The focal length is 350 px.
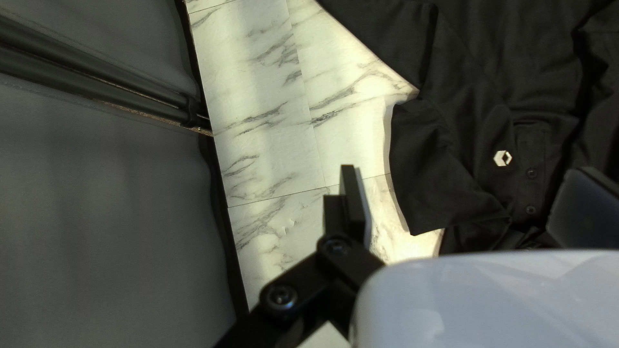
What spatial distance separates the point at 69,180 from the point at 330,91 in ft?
1.128

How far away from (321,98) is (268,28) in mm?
136

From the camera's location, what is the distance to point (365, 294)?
2.92 inches

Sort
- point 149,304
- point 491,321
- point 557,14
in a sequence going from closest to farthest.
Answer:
1. point 491,321
2. point 149,304
3. point 557,14

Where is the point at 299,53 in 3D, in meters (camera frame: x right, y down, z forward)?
(-0.017, -0.191, 0.519)

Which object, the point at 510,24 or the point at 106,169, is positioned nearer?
the point at 106,169

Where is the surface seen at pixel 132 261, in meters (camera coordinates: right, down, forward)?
(-0.182, 0.081, 0.356)

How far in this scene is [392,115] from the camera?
482mm

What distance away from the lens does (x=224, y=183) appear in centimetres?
53.7

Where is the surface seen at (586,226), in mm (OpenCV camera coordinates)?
(101, 16, 127)

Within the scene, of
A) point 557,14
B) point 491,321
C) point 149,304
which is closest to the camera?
point 491,321

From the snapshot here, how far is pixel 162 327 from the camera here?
0.380 m

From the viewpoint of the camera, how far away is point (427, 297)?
6.9cm

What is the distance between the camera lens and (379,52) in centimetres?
49.3

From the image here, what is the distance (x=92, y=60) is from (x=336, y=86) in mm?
304

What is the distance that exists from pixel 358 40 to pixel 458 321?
19.65 inches

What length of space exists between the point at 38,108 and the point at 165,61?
8.56 inches

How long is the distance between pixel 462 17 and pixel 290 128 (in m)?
0.283

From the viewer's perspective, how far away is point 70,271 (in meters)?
0.287

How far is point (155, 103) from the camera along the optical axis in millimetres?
439

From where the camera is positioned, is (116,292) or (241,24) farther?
(241,24)

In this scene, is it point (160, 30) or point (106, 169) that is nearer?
point (106, 169)

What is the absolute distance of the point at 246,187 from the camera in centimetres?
53.1
